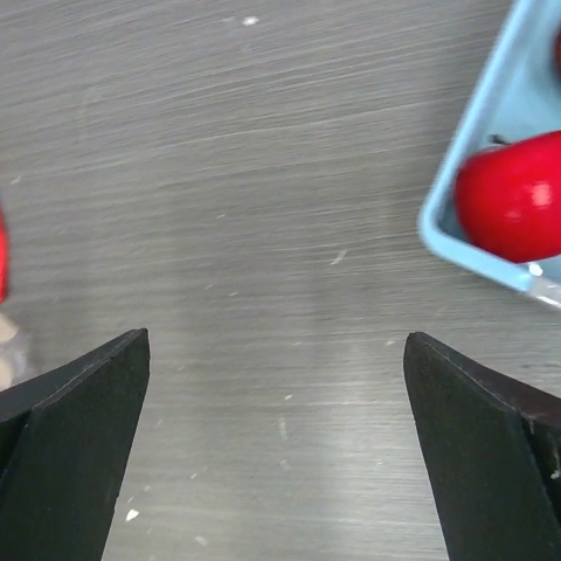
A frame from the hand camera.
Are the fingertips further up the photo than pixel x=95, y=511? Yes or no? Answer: Yes.
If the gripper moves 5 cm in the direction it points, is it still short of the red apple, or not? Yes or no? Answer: Yes.
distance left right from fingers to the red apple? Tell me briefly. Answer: 13.4 cm to the right, approximately.
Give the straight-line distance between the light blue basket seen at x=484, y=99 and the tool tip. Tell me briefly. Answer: Approximately 19.1 cm.
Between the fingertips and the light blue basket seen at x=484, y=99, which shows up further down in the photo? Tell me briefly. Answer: In the photo, the fingertips appear further down.
